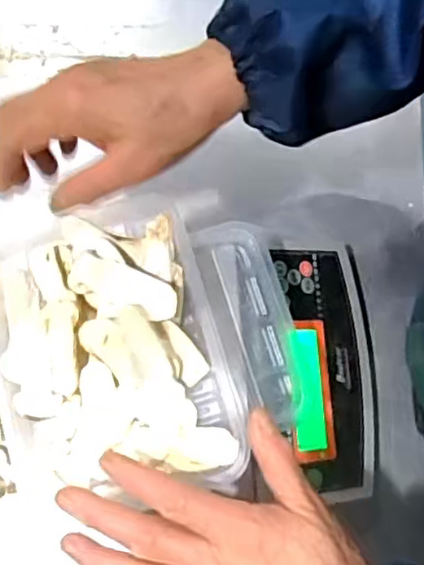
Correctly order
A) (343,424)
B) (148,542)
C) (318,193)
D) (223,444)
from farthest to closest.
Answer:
(318,193) > (343,424) > (223,444) > (148,542)

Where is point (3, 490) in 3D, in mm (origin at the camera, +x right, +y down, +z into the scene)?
(-160, 158, 486)

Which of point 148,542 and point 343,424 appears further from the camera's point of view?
point 343,424

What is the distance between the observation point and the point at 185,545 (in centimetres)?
32.6

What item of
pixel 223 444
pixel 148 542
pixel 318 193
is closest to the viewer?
pixel 148 542

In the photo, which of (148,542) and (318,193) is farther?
(318,193)

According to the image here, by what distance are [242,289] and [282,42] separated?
0.181 m

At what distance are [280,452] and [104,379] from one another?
114mm

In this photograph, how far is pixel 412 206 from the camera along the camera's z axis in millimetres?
533

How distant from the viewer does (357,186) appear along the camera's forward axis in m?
0.536

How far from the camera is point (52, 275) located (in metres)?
0.385

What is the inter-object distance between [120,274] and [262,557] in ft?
0.569

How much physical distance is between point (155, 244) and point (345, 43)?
0.542 ft

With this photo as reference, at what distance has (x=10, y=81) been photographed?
0.535m

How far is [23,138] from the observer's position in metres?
0.325

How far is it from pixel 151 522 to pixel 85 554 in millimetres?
39

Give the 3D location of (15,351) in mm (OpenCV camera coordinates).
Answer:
(-119, 41, 376)

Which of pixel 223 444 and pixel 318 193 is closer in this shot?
pixel 223 444

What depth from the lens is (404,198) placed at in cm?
53.5

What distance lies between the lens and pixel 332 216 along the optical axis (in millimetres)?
526

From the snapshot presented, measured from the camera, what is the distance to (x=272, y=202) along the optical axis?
1.728 ft

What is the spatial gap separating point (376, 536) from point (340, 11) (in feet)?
1.277

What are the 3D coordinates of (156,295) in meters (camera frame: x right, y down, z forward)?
(-0.034, 0.007, 0.378)
